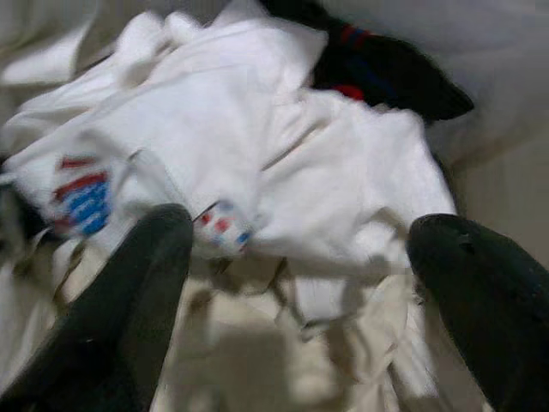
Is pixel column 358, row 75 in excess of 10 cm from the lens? yes
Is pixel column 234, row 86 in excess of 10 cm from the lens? yes
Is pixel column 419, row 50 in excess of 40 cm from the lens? no
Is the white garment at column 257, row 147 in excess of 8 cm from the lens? yes
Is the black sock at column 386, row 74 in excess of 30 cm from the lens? no
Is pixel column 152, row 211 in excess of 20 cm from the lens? no
